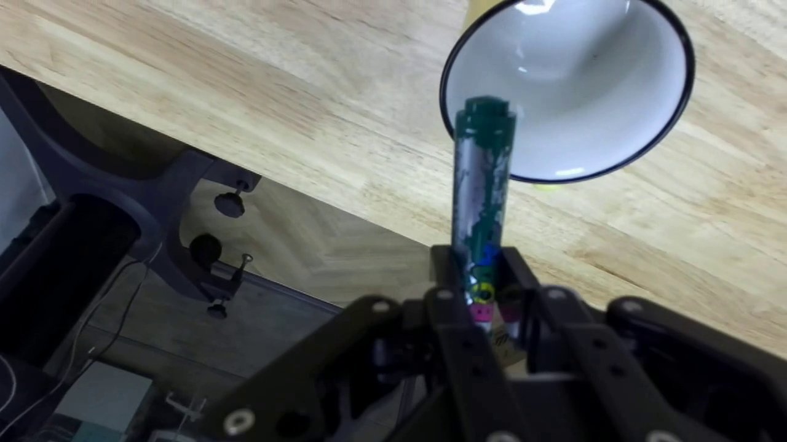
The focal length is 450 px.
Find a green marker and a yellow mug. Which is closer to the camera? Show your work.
Green marker: at (482, 178), depth ≈ 14.0 cm
Yellow mug: at (593, 110), depth ≈ 22.8 cm
Compare the depths: 14.0 < 22.8
Closer: green marker
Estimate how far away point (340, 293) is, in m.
1.984
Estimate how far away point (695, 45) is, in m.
0.239
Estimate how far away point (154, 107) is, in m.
0.363
